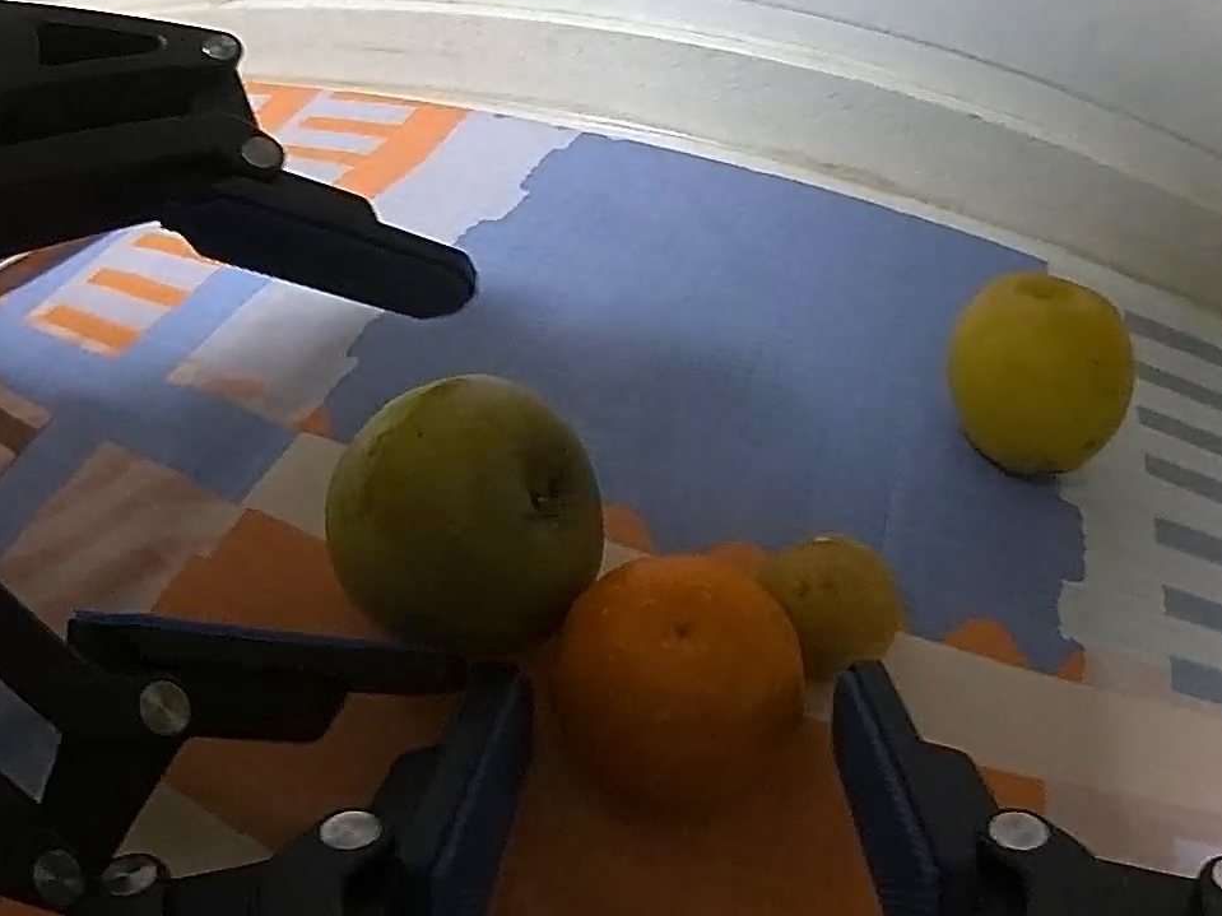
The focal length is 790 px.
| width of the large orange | 3.8 cm |
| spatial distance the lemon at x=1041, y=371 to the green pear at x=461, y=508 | 12.8 cm |
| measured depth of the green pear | 11.2 cm |
